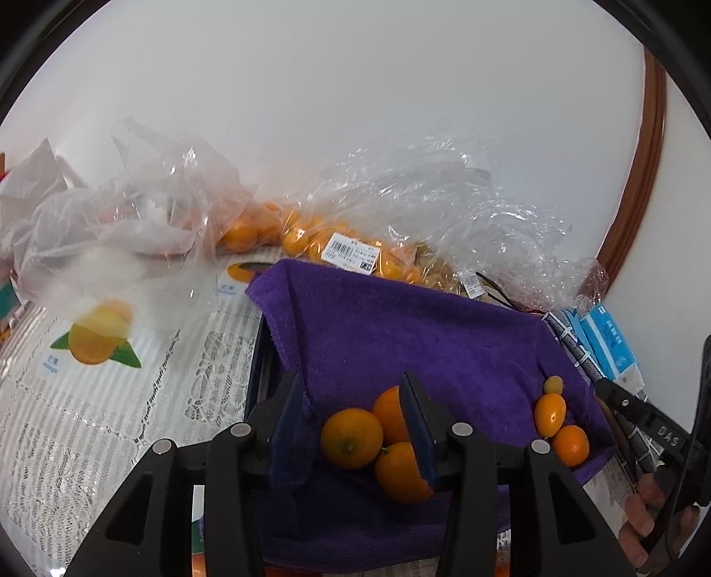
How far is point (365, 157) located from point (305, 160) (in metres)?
0.08

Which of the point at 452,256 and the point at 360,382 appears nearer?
the point at 360,382

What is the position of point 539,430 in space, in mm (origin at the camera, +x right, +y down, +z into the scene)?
(168, 109, 181)

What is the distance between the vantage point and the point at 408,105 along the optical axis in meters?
0.29

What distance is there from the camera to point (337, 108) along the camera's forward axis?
28.4 cm

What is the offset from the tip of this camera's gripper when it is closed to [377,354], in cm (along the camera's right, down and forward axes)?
(2.2, 0.3, 8.3)

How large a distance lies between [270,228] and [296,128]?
14.3cm

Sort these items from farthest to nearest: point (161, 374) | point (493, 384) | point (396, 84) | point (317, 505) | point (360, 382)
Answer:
point (396, 84)
point (493, 384)
point (360, 382)
point (161, 374)
point (317, 505)

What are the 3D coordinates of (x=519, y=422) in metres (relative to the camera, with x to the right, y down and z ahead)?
(0.148, 0.101, 0.191)

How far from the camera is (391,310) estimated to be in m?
0.25

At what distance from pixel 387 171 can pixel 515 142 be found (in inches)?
9.22

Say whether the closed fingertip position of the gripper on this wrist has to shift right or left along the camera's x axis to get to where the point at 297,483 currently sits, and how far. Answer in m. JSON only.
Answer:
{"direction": "left", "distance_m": 0.026}

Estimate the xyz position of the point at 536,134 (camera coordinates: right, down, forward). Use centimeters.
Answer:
(31.3, -29.3, 31.0)

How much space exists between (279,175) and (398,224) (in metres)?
0.17

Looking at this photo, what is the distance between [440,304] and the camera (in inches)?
10.31

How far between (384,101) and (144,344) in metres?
0.38

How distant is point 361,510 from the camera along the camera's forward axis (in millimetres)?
114

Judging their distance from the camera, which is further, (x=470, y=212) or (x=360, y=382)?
(x=470, y=212)

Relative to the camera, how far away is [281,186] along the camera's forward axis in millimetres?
329

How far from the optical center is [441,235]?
34.4cm

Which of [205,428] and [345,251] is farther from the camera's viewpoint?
[345,251]

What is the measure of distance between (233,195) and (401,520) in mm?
296

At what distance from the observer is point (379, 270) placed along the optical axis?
292mm

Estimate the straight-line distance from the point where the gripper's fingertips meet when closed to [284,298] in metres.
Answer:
0.08

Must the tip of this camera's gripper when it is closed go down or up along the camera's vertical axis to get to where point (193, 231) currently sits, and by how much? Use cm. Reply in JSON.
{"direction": "up", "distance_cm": 8.3}

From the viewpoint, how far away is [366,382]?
18.8 cm

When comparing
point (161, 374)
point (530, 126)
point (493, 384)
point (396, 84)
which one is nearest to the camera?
point (161, 374)
